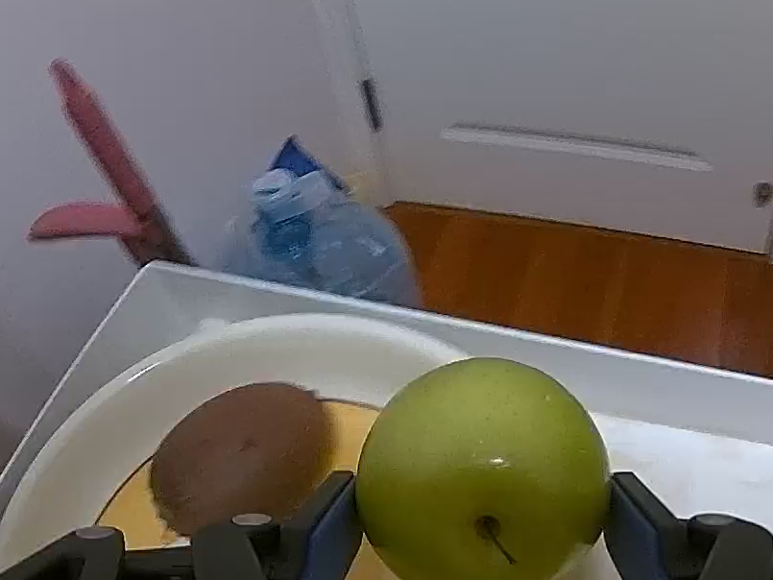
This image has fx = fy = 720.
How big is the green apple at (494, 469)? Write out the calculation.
Real size ≈ 4.6 cm
Edges: (384, 562), (577, 400)
Apparent size = √((577 − 384)² + (562 − 400)²) = 252 px
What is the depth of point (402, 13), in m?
1.126
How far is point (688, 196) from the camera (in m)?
1.245
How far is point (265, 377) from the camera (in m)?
0.251
